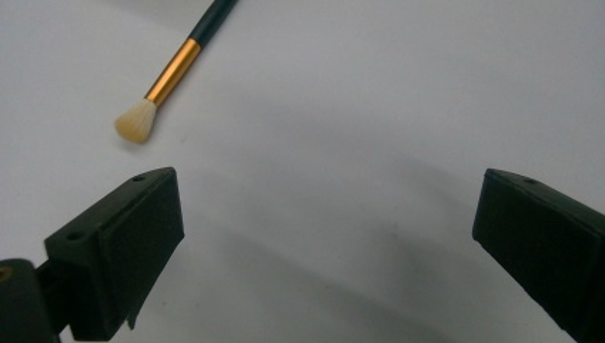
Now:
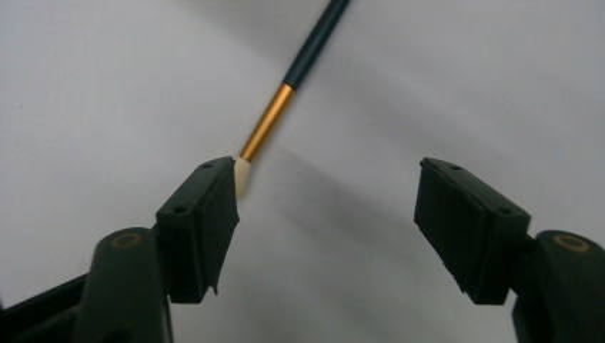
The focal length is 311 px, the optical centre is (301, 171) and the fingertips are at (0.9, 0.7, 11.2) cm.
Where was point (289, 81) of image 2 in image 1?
[194, 35]
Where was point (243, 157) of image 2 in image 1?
[147, 98]
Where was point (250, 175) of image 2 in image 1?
[156, 116]
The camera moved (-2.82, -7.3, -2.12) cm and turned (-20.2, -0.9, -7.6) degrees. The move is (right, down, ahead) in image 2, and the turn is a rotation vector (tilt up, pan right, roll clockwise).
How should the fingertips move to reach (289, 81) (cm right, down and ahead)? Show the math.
In image 1: (194, 35)
Lens distortion: small
Without the rotation = (194, 35) rotated by (20.2, 0.9, 7.6) degrees = (203, -144)
Shift in y = -144 - 81 = -225 px
Pixels from centre = -144 - 171 = -315 px
Depth = (focal length × move down - pixels from centre × move ahead) / shift = (311 × (-7.3) - (-315) × (-2.12)) / (-225) = (-2270.3 - 667.8) / (-225) = -2938.1 / (-225) = 13.1 cm
Right of the camera = (x - centre x) × depth / focal length = (289 - 301) × 13.1 / 311 = -0.5 cm
Down from the camera = (y - centre y) × depth / focal length = (81 - 171) × 13.1 / 311 = -3.8 cm
From the fingertips = (right, down, depth) - fingertips = (-0.5, -3.8, 13.1) - (0.9, 0.7, 11.2) = (-1.4, -4.5, 1.9) cm
Between the fingers? no
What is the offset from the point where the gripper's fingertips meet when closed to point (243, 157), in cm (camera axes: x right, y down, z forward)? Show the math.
In image 1: (147, 98)
Lens distortion: small
Without the rotation = (147, 98) rotated by (20.2, 0.9, 7.6) degrees = (147, -57)
Shift in y = -57 - 157 = -214 px
Pixels from centre = -57 - 171 = -228 px
Depth = (focal length × move down - pixels from centre × move ahead) / shift = (311 × (-7.3) - (-228) × (-2.12)) / (-214) = (-2270.3 - 483.36) / (-214) = -2753.66 / (-214) = 12.9 cm
Right of the camera = (x - centre x) × depth / focal length = (243 - 301) × 12.9 / 311 = -2.4 cm
Down from the camera = (y - centre y) × depth / focal length = (157 - 171) × 12.9 / 311 = -0.6 cm
From the fingertips = (right, down, depth) - fingertips = (-2.4, -0.6, 12.9) - (0.9, 0.7, 11.2) = (-3.3, -1.3, 1.7) cm
Between the fingers? no
